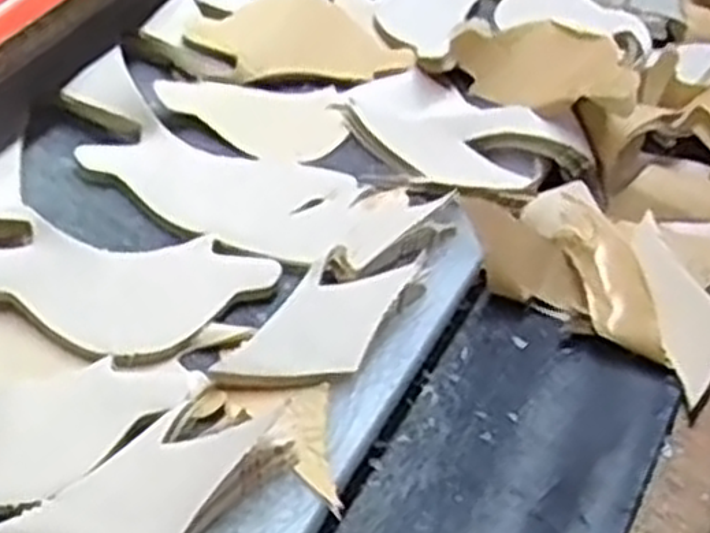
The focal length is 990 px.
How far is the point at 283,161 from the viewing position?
2.078 ft

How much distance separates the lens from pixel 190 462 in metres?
0.454

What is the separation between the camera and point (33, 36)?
1.865 ft

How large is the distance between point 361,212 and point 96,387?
0.201m

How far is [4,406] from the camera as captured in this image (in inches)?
18.58

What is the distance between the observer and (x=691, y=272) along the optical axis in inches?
25.40

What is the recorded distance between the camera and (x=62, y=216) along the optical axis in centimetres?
58.2

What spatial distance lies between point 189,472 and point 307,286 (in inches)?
5.59

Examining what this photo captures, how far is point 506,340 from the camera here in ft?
2.046

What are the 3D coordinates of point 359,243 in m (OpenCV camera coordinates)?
(0.002, -0.012, 0.579)

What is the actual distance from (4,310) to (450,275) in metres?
0.258

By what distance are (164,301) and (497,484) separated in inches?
8.20

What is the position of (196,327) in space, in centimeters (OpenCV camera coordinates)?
(-8.5, 3.3, 52.5)

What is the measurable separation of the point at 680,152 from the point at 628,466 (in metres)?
0.303

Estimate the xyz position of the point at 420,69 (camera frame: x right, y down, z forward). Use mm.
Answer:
(45, -138, 714)

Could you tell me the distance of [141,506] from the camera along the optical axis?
17.37 inches

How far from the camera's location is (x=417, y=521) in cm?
51.9

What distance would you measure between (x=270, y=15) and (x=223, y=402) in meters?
0.311
